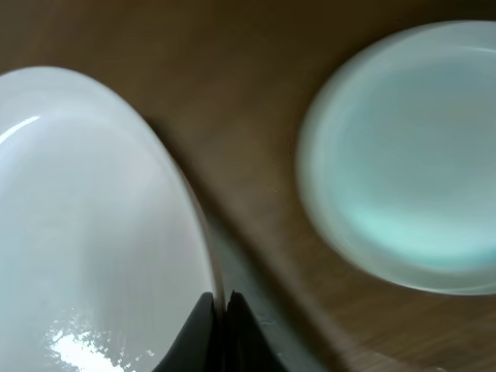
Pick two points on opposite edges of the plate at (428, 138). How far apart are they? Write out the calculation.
Physical size ≈ 20.4 cm
Opposite edges: (426, 26), (426, 289)
Apparent size = 289 − 26 = 263 px
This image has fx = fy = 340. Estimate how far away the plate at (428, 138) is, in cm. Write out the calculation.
Distance from the camera = focal length × physical size ÷ apparent size = 340 × 20.4 ÷ 263 = 26.4 cm
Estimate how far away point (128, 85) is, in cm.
37.4
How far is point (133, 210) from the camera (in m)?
0.114
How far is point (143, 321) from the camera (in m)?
0.115
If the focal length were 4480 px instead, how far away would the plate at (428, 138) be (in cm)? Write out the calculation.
Distance from the camera = focal length × physical size ÷ apparent size = 4480 × 20.4 ÷ 263 = 347.5 cm
